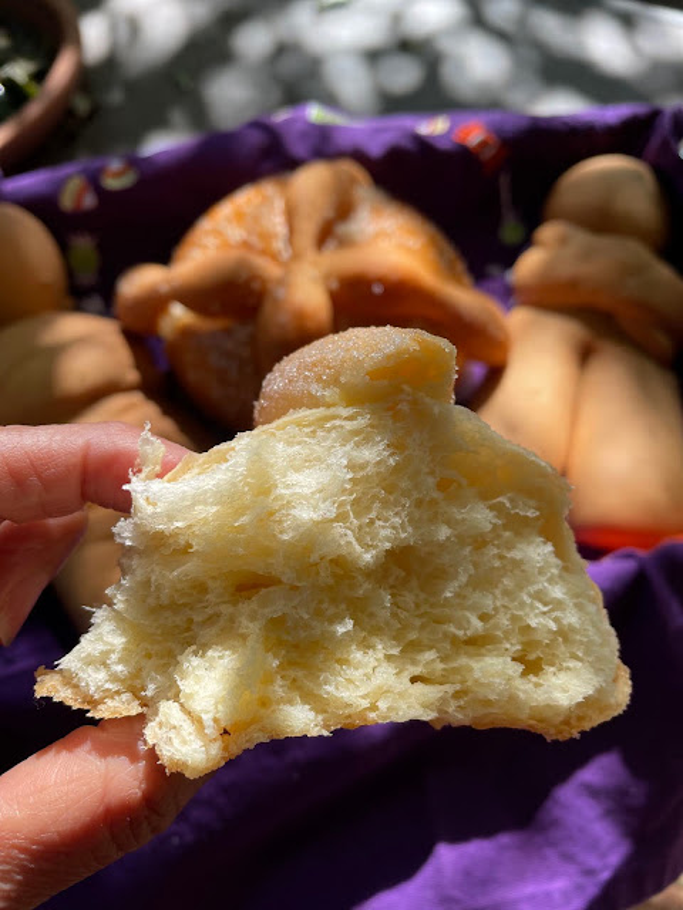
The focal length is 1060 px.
Input: What depth does the camera see the sugar-dusted bread located at (349, 572) at?
Options: 4 inches | 11 inches | 3 inches | 7 inches
Output: 7 inches
Input: Before I go further, how long is the sugar-dusted bread located at (349, 572)?
Options: 4 inches | 7 inches | 2 inches
Output: 4 inches
